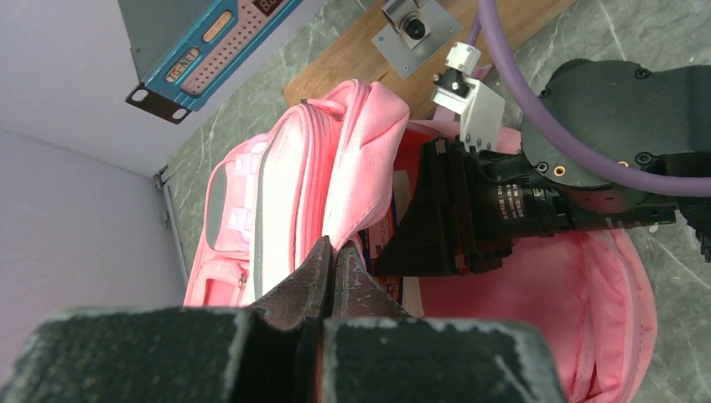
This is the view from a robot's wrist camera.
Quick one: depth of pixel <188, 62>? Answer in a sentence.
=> It's roughly 245 mm from the lens.
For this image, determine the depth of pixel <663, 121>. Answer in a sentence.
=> That's 133 mm.
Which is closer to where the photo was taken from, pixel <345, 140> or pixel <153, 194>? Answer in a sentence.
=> The nearer one is pixel <345, 140>.
